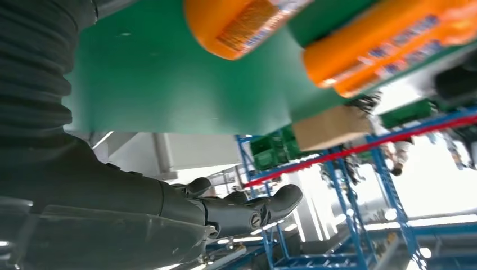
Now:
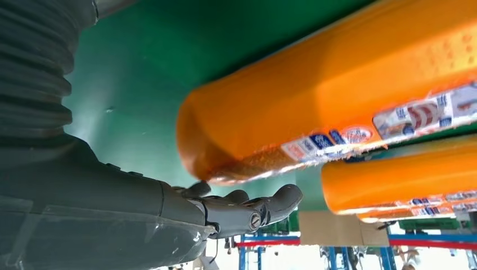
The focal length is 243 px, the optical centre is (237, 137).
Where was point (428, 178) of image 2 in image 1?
[378, 28]
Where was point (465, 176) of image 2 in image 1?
[402, 17]
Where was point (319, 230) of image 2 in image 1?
[313, 132]
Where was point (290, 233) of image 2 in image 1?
[290, 162]
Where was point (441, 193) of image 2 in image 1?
[388, 37]
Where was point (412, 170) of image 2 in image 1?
[366, 26]
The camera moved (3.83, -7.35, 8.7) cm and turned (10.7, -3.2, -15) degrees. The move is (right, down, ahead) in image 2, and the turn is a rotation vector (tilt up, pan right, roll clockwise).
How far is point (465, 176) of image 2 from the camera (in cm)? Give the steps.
In image 1: (402, 17)
Lens distortion: small
With the camera's turn undone = (402, 17) rotated by (-10.7, 3.2, 15) degrees = (432, 111)
Parallax in y = 111 − 176 = -65 px
Pixels from centre = 111 − 137 = -26 px
Depth = (focal length × move down − pixels from centre × move ahead) ÷ parallax = (243 × (-7.35) − (-26) × 8.7) ÷ (-65) = (-1786.05 − (-226.2)) ÷ (-65) = -1559.85 ÷ (-65) = 24.0 cm
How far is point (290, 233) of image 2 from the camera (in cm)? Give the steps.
In image 1: (290, 162)
Lens distortion: small
With the camera's turn undone = (290, 162) rotated by (-10.7, 3.2, 15) degrees = (292, 225)
Parallax in y = 225 − 233 = -8 px, too small to triangulate
Depth ≈ 268.6 cm
